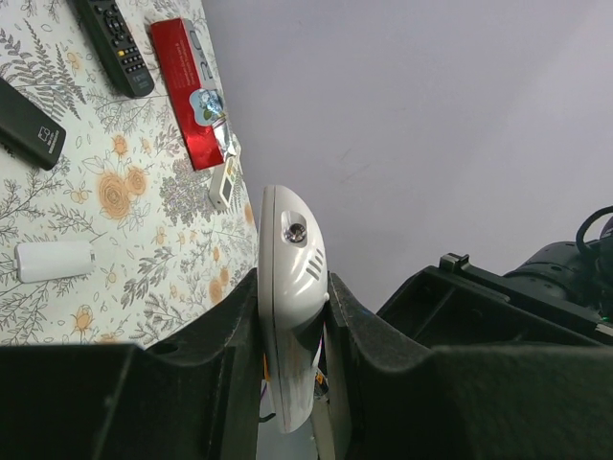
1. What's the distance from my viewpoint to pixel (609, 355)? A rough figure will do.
About 3 cm
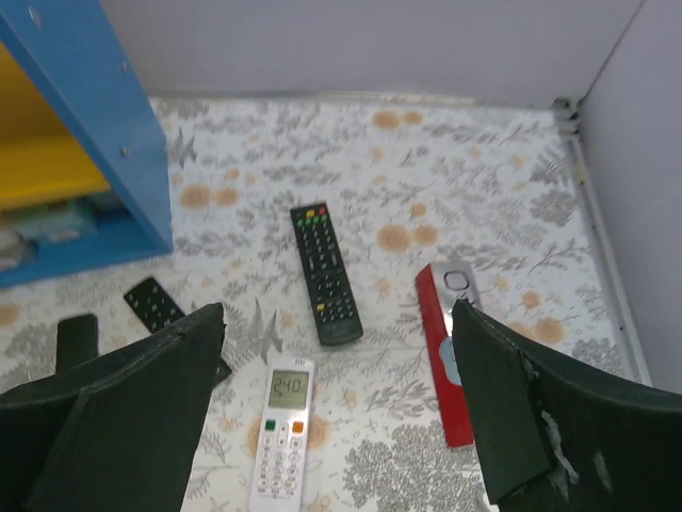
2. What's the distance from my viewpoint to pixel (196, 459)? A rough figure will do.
About 40 cm
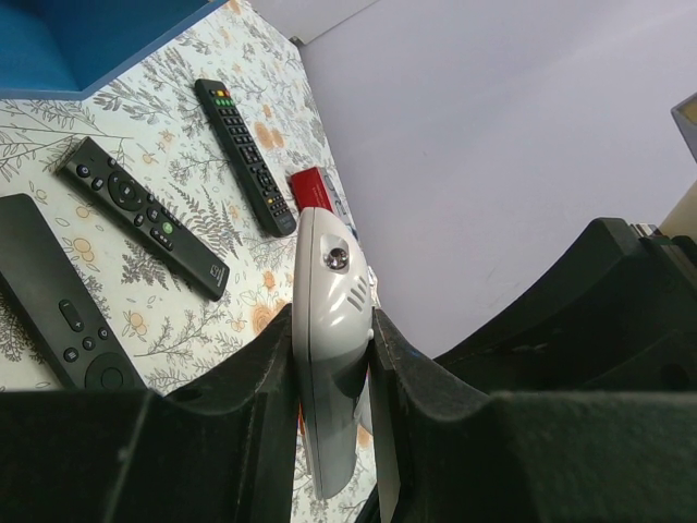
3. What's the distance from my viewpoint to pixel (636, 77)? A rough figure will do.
About 65 cm
